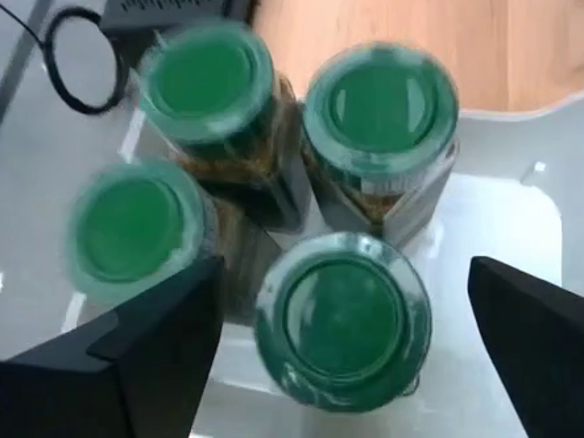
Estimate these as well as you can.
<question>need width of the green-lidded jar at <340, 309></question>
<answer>4.3 centimetres</answer>
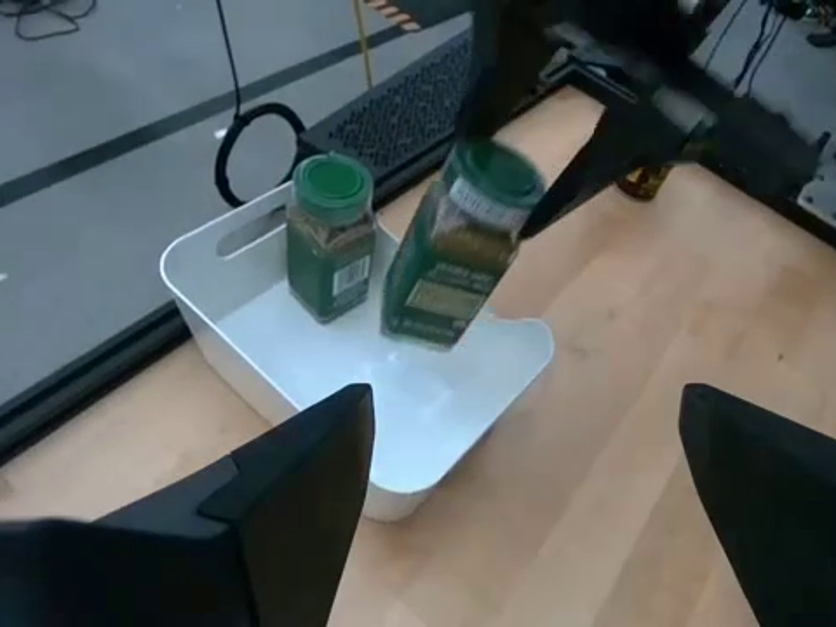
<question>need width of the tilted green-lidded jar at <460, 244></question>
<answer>5.0 centimetres</answer>
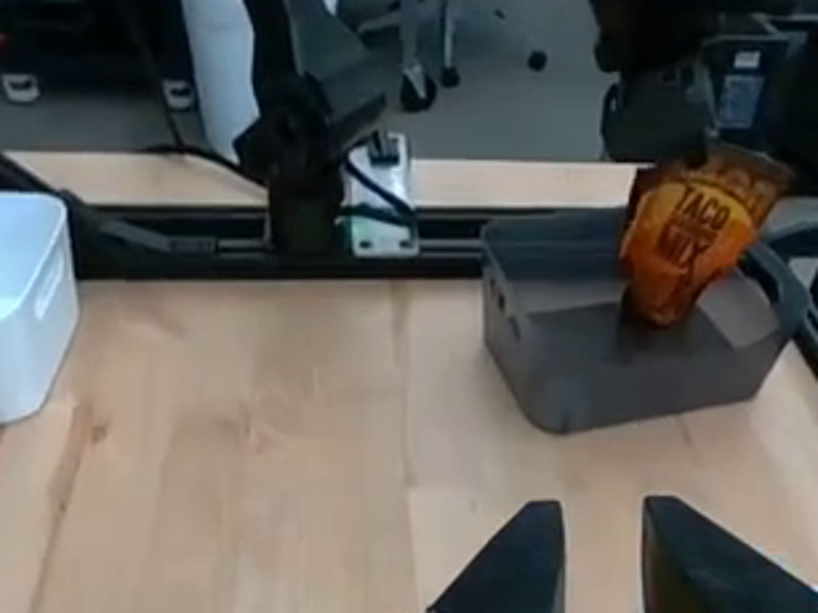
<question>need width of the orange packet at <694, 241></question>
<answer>7.8 centimetres</answer>
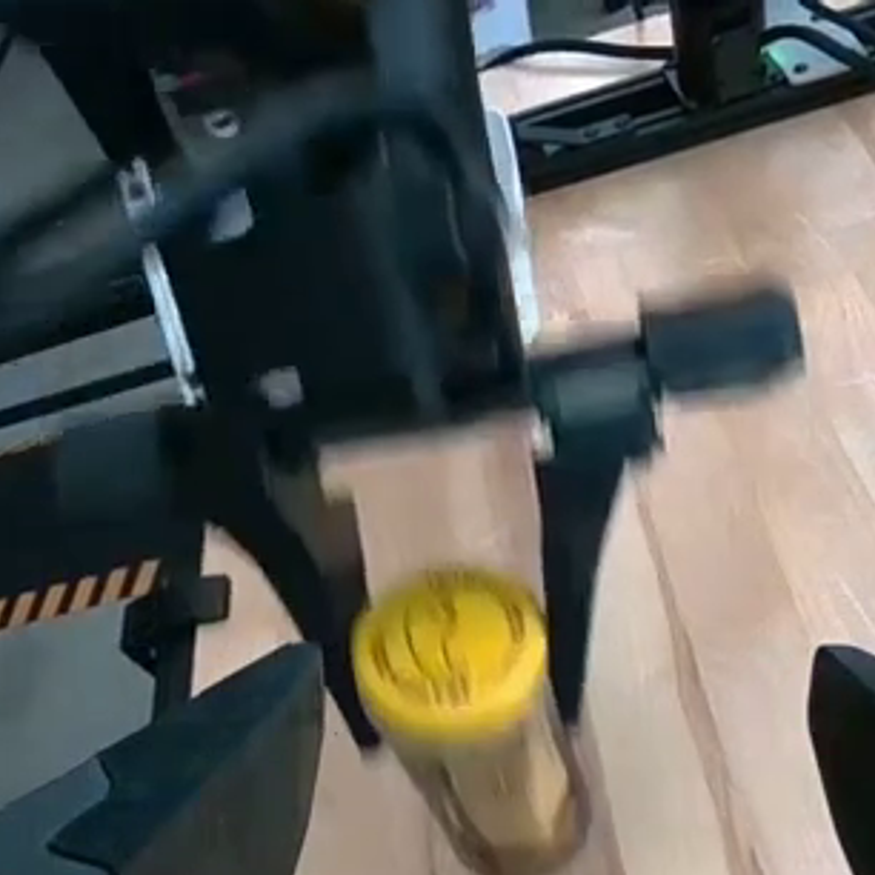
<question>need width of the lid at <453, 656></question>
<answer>4.7 centimetres</answer>
